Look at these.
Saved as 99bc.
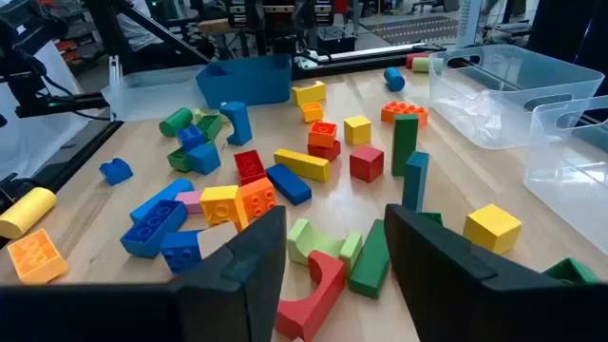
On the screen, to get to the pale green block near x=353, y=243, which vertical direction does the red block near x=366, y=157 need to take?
Down
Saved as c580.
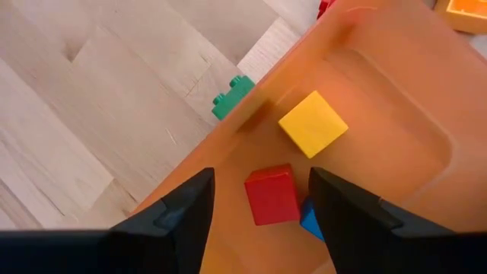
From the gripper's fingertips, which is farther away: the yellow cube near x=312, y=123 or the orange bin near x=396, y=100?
The orange bin
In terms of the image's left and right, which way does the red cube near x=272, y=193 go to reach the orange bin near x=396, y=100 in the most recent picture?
Right
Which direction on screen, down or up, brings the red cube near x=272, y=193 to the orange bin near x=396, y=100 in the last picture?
Up
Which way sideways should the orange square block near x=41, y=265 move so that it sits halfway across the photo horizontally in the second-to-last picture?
Right
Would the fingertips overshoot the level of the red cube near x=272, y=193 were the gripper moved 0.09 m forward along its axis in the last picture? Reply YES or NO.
YES
